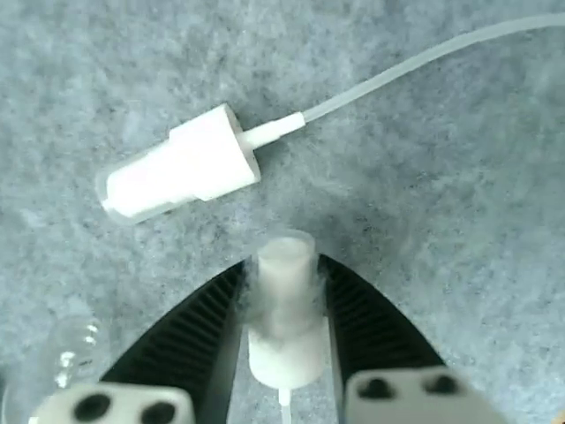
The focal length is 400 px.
[request] Let me check the distance from the spot at [468, 44] to the grey carpet located at [440, 220]. (in millimetres)
[reply] 58 mm.
[request] Say how much deeper the grey carpet located at [440, 220] sits than the spot at [247, 64]. (in millimetres)
[reply] 34 mm.
[request] how far apart the spot at [507, 99] and the spot at [267, 354]
(in millimetres)
[reply] 104 mm.
[request] How much distance lies between the spot at [547, 318] and the spot at [247, 64], point to point, in millimetres?
[reply] 168 mm.
[request] Is the spot at [350, 137] less than 80 mm from the camera? (yes/no)
[reply] No.
[request] Based on this photo, what's the distance between the spot at [328, 385] and the spot at [350, 137], in millimetres?
[reply] 122 mm.
[request] Which is farther from the spot the photo was taken from, the spot at [328, 385] or the spot at [468, 44]?
[reply] The spot at [328, 385].
